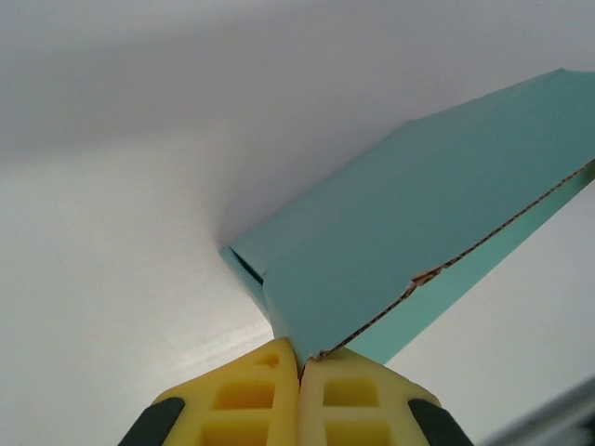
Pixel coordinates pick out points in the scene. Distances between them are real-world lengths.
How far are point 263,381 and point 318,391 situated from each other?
1.1 cm

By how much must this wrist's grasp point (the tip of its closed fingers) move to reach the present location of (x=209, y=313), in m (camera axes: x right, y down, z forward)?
(-0.051, 0.018, 0.117)

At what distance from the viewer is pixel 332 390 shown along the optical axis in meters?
0.07

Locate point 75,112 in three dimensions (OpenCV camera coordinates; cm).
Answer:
(-10.6, -5.3, 17.4)

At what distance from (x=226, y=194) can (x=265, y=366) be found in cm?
13.9

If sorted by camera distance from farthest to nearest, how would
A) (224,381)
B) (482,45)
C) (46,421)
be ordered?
(482,45)
(46,421)
(224,381)

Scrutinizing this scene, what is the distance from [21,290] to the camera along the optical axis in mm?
178

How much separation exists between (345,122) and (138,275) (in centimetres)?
14.7

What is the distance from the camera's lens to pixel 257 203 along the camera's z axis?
0.21 m

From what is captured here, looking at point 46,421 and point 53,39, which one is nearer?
point 53,39

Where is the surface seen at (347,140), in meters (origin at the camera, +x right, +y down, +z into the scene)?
(0.032, -0.050, 0.222)

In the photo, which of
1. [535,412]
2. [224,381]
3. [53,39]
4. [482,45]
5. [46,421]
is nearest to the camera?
[224,381]

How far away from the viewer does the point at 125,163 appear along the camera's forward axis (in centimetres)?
18.5

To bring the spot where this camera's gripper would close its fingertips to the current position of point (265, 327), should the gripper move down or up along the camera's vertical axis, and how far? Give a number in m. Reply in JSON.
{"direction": "down", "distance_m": 0.029}

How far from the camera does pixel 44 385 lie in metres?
0.19

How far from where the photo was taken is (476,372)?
286 mm

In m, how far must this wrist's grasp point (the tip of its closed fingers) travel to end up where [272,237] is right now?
0.10

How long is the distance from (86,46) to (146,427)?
18.0 centimetres

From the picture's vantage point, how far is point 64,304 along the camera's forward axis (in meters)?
0.18

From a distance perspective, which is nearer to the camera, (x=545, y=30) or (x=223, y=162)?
(x=223, y=162)

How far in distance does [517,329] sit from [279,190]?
0.760ft

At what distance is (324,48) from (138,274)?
0.16m

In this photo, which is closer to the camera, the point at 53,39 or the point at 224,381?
the point at 224,381

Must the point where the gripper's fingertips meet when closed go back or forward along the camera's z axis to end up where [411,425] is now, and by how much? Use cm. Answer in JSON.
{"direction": "back", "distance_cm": 3.7}

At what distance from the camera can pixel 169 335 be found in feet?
0.67

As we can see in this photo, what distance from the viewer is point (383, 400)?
0.209 feet

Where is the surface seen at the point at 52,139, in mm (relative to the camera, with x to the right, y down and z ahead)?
(-116, -40, 173)
